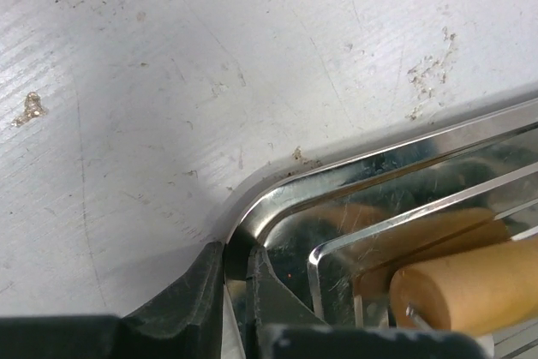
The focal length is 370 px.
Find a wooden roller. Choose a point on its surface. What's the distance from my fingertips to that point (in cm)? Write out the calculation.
Where the fingertips would meet: pixel (236, 252), depth ~ 14.9 cm
Wooden roller: pixel (477, 290), depth ~ 16.2 cm
Forward = object depth - fingertip depth = 16.2 - 14.9 = 1.3 cm
Right of the fingertips ~ 10.6 cm
Down from the fingertips ~ 1.9 cm
Distance = sqrt(forward**2 + right**2 + down**2) = sqrt(1.3**2 + 10.6**2 + 1.9**2) = 10.8 cm
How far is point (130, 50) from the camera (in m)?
0.114
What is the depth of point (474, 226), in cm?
19.1
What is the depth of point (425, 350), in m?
0.032
